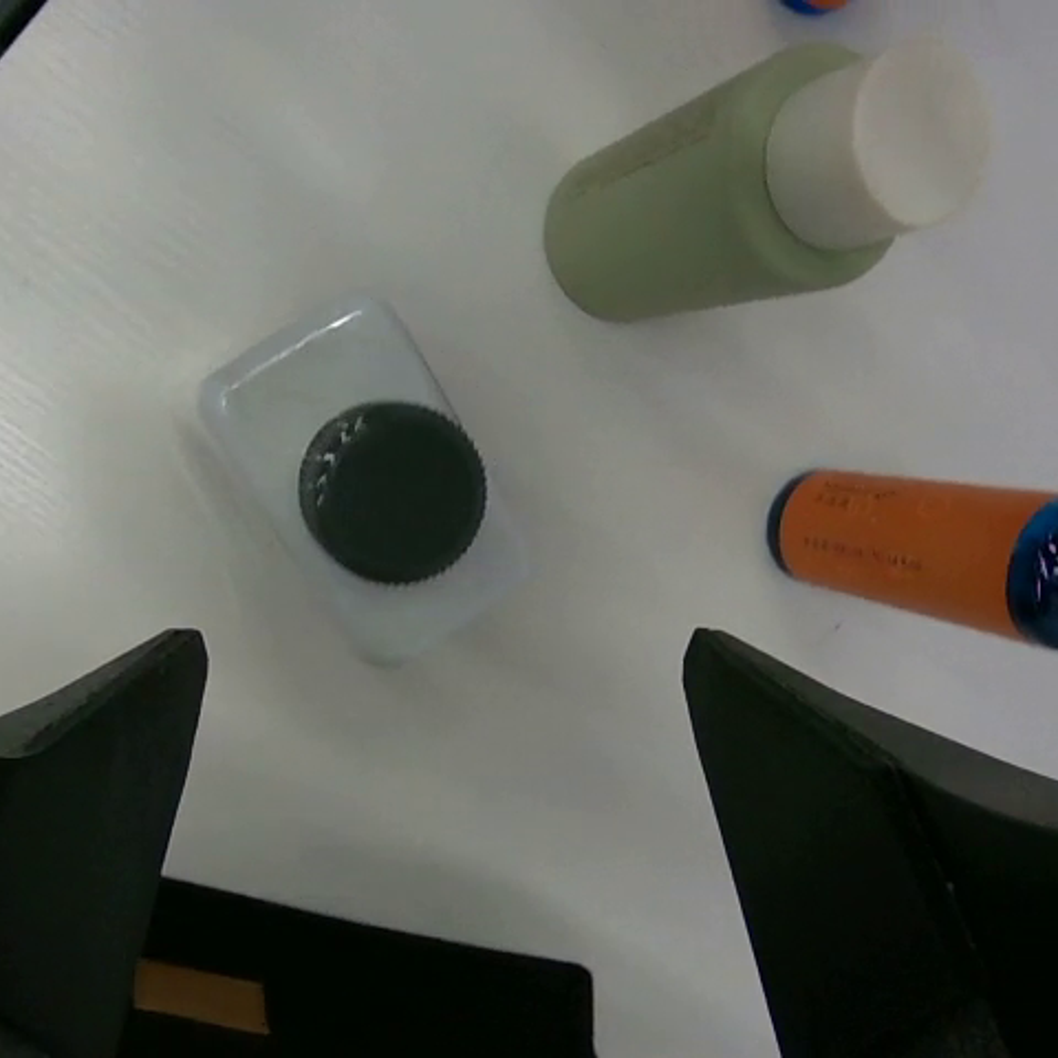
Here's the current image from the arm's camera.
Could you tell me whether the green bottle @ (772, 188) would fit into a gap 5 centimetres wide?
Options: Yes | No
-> No
